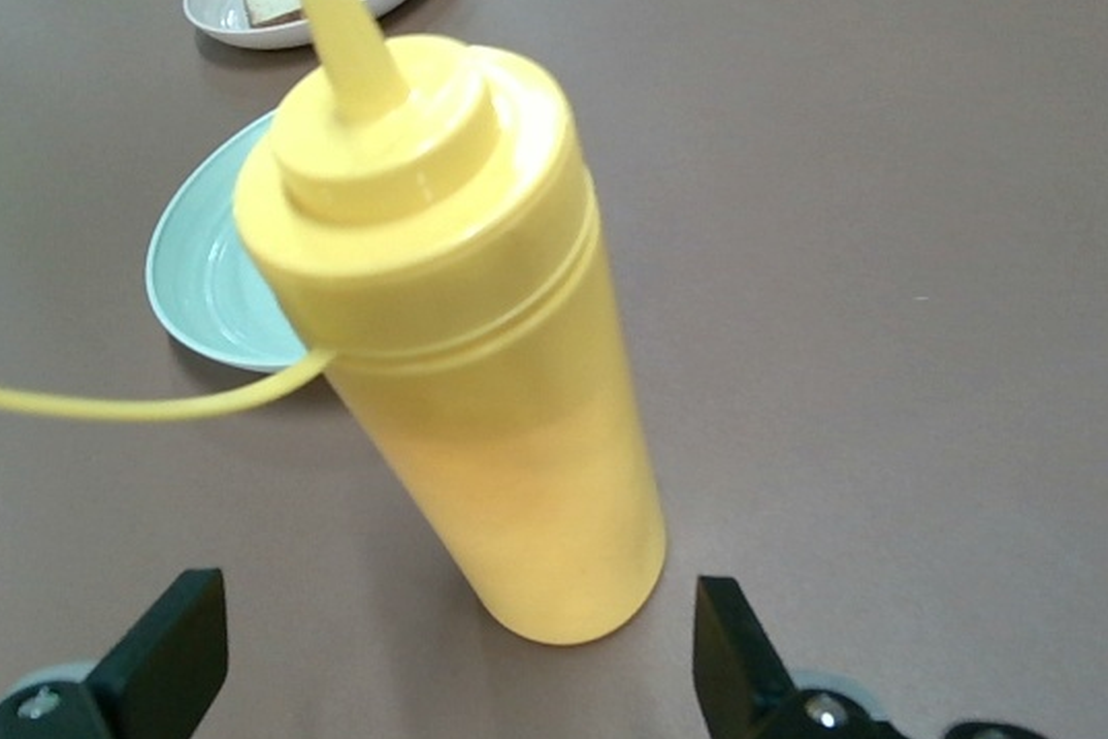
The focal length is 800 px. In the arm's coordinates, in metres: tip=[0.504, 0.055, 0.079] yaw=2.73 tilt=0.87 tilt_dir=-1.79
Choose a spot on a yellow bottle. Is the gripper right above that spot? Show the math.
Yellow bottle: pixel (475, 364)
Going straight down, the gripper lands at: (554, 711)
Error right in the picture ≈ 0.017 m (as if seen from straight overhead; perspective puts the point's pixel left of the landing spot)
Error up in the picture ≈ 0.017 m
Picture right, in the arm's axes = (cos(yaw), sin(yaw)) = (cos(2.73), sin(2.73)) = (-0.916, 0.400)
Picture up, in the arm's axes = (-sin(yaw), cos(yaw)) = (-0.400, -0.916)
Move = error right × picture right + error up × picture up = 0.017 × (-0.916, 0.400) + 0.017 × (-0.400, -0.916) = (-0.022, -0.009) m
Goal = tip + move = (0.504, 0.055) + (-0.022, -0.009) = (0.482, 0.046) m
Length of the move = √((-0.022)² + (-0.009)²) = 0.024 m
Lined up (within 0.02 m)? 0.024 ≥ 0.02, so no
